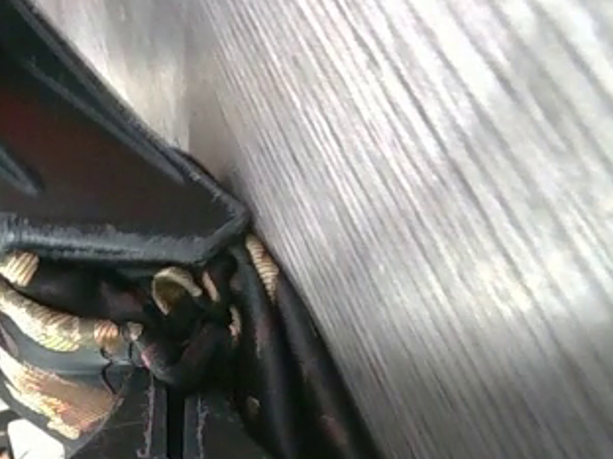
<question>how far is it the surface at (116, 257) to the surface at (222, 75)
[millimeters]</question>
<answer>Around 36 mm, point to point.</answer>
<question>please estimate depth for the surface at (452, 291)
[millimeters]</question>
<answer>That's 82 mm.</answer>
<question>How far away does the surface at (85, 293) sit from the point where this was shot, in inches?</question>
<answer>The surface at (85, 293) sits about 5.3 in away.</answer>
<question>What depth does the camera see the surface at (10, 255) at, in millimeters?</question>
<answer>I'd estimate 130 mm.</answer>
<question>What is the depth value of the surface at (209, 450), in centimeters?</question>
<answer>Somewhere near 9.7 cm.</answer>
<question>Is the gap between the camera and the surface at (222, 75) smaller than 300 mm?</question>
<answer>Yep</answer>
